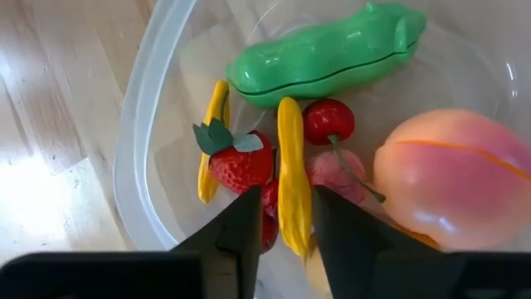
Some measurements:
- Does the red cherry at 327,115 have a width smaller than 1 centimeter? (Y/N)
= N
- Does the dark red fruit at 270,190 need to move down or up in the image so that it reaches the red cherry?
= up
